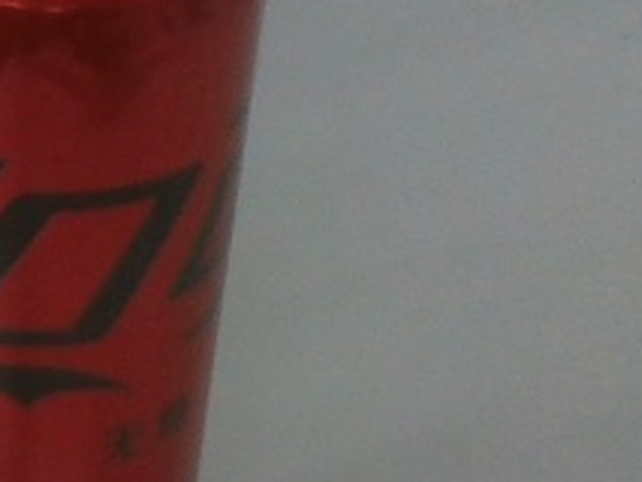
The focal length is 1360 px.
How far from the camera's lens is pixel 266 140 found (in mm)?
422

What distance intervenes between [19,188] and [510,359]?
212 millimetres

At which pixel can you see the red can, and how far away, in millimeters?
(31, 269), 154 millimeters

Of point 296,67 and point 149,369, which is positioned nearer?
point 149,369

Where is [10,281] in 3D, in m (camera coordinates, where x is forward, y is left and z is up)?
(0.155, 0.036, -0.005)

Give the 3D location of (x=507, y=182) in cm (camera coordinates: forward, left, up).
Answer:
(41.8, -5.4, 1.7)

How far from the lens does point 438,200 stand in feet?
1.33

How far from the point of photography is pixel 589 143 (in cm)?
44.5

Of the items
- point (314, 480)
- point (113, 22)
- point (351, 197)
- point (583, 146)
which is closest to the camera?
point (113, 22)

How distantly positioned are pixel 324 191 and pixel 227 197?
0.22 meters

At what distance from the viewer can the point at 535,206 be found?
40.8 cm

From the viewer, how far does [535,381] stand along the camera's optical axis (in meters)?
0.34

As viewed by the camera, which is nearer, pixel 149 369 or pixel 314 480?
pixel 149 369

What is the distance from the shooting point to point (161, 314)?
0.563ft

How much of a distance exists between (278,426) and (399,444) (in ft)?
0.09

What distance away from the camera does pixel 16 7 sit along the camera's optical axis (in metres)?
0.14

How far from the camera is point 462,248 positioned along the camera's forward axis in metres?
0.38
